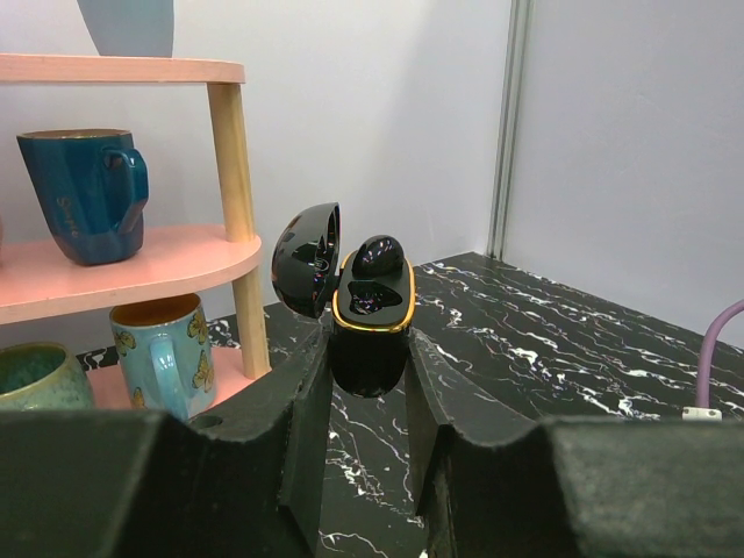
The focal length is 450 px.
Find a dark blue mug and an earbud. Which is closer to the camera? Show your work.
Dark blue mug: pixel (88, 173), depth ≈ 35.9 cm
Earbud: pixel (380, 256), depth ≈ 13.7 cm
Compare the depths: 13.7 < 35.9
Answer: earbud
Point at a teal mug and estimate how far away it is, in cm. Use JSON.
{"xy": [161, 336], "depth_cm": 40.6}
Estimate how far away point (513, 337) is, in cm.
67.0
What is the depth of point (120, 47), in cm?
35.2
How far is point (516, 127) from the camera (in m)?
0.939
